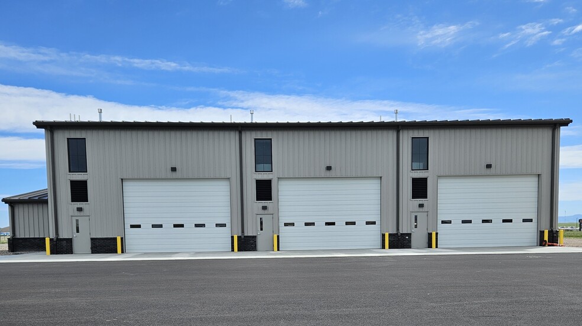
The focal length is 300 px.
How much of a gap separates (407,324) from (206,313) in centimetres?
409

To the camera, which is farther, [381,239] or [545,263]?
[381,239]

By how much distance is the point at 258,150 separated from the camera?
15.4m

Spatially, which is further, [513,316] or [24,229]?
[24,229]

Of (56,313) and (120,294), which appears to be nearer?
(56,313)

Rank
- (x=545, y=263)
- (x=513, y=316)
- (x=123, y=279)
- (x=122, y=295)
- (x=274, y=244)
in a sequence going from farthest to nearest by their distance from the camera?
(x=274, y=244), (x=545, y=263), (x=123, y=279), (x=122, y=295), (x=513, y=316)

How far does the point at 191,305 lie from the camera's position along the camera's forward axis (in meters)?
6.94

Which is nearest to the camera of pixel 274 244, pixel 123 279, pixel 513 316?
pixel 513 316

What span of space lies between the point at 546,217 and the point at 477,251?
504 cm

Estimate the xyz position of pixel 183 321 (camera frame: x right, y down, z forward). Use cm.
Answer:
(-215, 318, 602)

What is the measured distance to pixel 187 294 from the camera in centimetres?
776

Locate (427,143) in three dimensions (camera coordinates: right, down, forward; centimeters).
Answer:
(706, -103, 1559)

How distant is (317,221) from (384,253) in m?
3.53

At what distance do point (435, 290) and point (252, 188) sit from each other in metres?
9.51

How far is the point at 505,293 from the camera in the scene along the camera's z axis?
25.2 feet

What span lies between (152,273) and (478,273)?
1083 centimetres

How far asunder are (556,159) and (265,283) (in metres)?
16.5

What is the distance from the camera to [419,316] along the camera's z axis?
243 inches

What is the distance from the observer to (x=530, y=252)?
14.0 m

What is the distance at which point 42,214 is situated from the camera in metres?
15.7

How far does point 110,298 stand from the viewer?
7.60 metres

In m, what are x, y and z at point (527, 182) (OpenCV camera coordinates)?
(12.36, 1.01, 15.74)

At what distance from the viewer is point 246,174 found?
15211 millimetres
